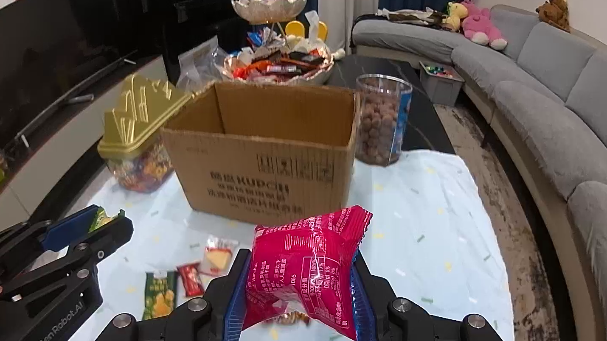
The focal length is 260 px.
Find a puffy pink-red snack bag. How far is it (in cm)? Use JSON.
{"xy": [300, 264], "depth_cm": 8.9}
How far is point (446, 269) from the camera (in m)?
0.30
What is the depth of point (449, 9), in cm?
175.4
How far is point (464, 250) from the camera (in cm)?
31.3
